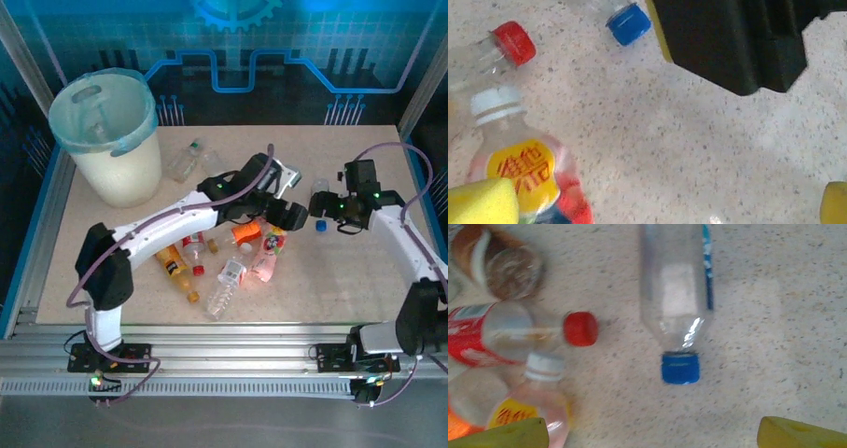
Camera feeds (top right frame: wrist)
How deep is the pink white-capped bottle located at (536, 207) relative to the fingertips, in the gripper's pointing direction? Reply in plain English. I'd say 7.3 centimeters.
Left or right: where is the pink white-capped bottle located at (536, 207) relative to the jaws? Reply in plain English. Left, as far as I can tell.
